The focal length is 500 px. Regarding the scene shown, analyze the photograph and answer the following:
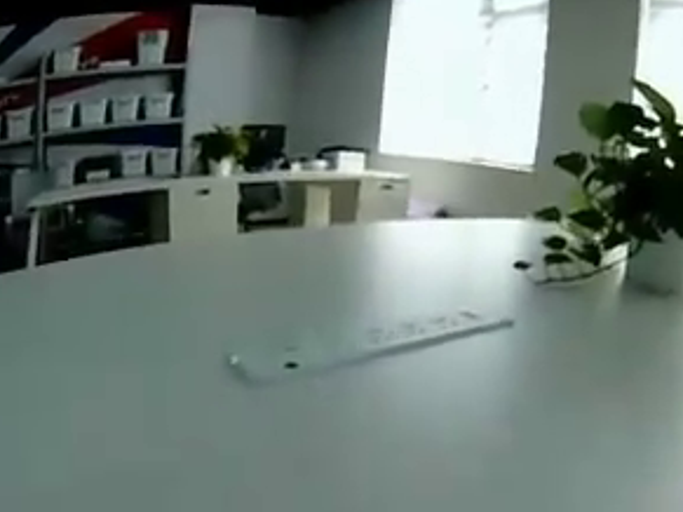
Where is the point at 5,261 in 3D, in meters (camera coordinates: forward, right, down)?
(3.442, -2.761, -0.144)

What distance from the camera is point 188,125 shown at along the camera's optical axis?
489.2cm

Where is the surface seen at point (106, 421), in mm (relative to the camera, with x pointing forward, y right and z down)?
(298, -163, 102)

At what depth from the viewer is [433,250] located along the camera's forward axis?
2.842 ft

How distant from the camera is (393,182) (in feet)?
10.60

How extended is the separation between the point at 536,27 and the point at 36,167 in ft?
14.14

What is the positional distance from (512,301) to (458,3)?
11.732 feet

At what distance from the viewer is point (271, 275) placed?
2.172 ft

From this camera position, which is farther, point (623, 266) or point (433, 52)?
point (433, 52)

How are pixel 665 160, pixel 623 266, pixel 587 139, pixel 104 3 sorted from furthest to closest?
pixel 104 3, pixel 587 139, pixel 623 266, pixel 665 160

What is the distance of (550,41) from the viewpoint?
2687 mm

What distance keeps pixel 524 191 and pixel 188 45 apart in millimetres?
3734

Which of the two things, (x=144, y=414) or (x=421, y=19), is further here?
(x=421, y=19)

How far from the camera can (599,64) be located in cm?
240.8

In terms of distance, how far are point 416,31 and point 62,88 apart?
10.970 feet

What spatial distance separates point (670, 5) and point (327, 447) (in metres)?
2.90

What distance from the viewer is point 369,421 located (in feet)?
1.01

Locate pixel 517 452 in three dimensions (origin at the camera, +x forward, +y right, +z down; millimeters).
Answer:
(274, 108, 118)

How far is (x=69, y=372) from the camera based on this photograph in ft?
1.21

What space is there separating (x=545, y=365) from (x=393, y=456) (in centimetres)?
20.3

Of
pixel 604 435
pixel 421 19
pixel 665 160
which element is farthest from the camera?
pixel 421 19

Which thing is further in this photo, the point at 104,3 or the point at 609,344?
the point at 104,3

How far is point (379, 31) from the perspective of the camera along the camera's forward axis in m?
4.22
